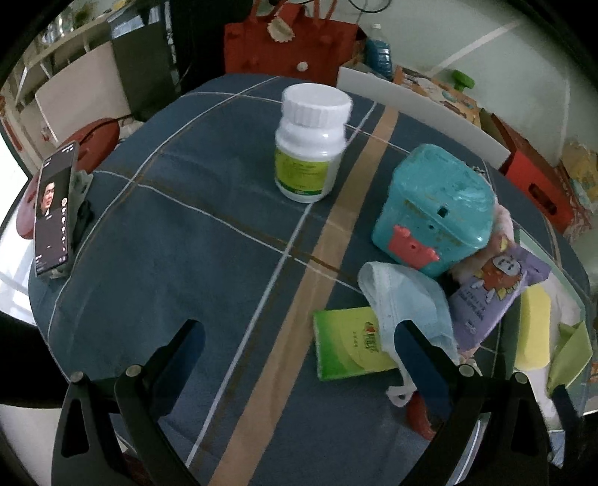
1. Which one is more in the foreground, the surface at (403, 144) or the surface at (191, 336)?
The surface at (191, 336).
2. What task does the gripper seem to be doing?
Picking up or moving tabletop items
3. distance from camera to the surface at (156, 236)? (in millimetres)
183 mm.
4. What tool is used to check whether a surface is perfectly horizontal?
A spirit level
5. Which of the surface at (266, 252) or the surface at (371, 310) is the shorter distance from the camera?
The surface at (371, 310).
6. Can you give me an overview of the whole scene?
The view looks down on a round table with a dark blue cover crossed by white lines and a tan stripe, with black gripper jaws at the bottom. A white bottle with a green label stands toward the back, while a teal container, a face mask, a green packet and a purple package are grouped on the right. A phone with its screen on is propped at the left edge, and a red bag and a chair can be seen beyond the table.
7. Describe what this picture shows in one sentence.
A gripper reaches over a round table with a dark blue patterned cover, which holds a white bottle, a teal container, a face mask, a green packet and other household items.
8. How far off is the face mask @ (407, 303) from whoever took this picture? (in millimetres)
135 mm.
